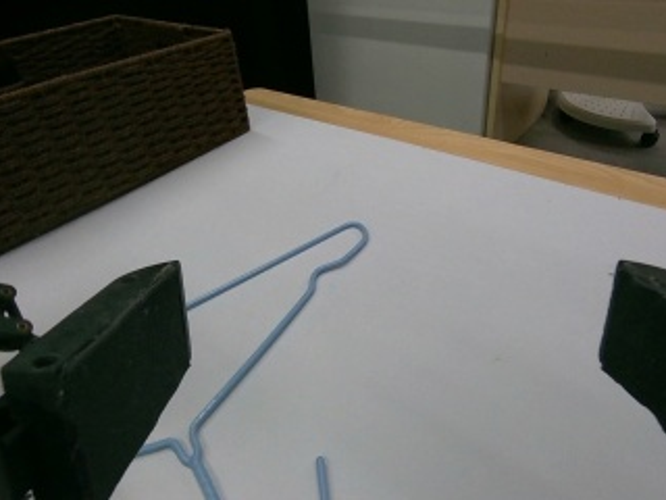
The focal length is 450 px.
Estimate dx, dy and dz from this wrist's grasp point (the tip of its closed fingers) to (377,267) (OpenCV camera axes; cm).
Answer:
(2.1, 0.7, 23.6)

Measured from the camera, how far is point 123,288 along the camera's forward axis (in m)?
0.08

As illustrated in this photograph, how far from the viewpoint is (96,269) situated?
15.22 inches

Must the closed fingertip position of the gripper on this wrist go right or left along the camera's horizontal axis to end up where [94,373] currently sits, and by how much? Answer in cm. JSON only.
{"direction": "left", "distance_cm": 4.7}

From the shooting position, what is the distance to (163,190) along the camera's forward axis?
48.1 cm

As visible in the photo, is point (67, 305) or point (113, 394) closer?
point (113, 394)

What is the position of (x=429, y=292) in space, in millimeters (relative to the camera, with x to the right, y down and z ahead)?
(69, 30, 320)

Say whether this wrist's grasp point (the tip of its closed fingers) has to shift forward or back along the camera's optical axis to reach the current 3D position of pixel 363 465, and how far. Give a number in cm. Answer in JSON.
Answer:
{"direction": "forward", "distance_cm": 11.8}

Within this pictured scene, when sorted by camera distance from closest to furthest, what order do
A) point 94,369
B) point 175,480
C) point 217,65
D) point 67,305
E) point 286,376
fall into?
point 94,369, point 175,480, point 286,376, point 67,305, point 217,65

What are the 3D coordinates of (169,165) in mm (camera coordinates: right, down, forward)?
(-178, -92, 504)

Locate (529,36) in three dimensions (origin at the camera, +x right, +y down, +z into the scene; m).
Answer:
(0.572, -0.620, 1.281)

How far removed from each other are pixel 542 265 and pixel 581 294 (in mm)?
36

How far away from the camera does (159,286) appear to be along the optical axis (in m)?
0.08

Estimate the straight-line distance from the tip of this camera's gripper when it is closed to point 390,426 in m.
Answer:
0.16

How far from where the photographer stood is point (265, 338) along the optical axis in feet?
1.00

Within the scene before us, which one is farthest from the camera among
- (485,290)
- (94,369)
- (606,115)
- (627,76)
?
(606,115)

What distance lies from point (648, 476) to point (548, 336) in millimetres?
89

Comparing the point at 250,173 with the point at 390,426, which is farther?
the point at 250,173

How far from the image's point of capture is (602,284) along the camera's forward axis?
0.30 meters

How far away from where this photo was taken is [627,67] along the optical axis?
1.16 m

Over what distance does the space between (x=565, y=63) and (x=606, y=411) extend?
1.30 meters

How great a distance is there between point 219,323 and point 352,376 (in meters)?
0.10

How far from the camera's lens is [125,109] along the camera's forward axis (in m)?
0.45

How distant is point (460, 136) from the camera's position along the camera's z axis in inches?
21.38

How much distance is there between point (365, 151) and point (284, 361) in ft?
0.95

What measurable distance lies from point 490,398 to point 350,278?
0.438 feet

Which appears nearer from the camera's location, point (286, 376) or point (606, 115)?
point (286, 376)
